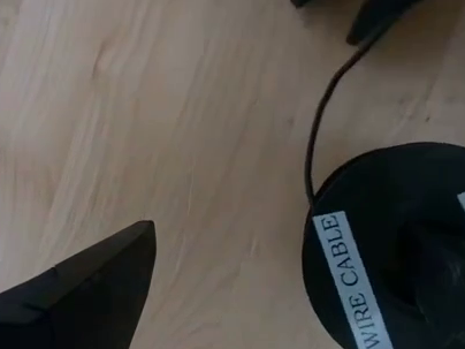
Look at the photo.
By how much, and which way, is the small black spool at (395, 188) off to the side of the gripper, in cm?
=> 3.2cm to the right
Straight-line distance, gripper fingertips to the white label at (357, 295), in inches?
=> 1.0in
